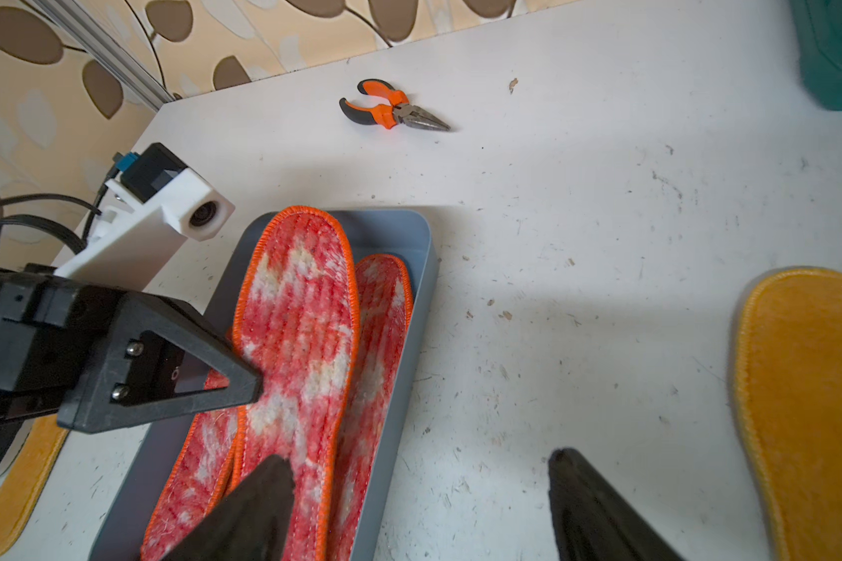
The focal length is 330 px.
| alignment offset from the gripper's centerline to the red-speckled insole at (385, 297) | left by 0.023 m, down by 0.033 m |
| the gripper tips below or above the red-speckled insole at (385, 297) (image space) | below |
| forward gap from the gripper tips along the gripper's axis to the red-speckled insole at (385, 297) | 0.160 m |
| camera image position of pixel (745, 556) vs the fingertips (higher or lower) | lower |
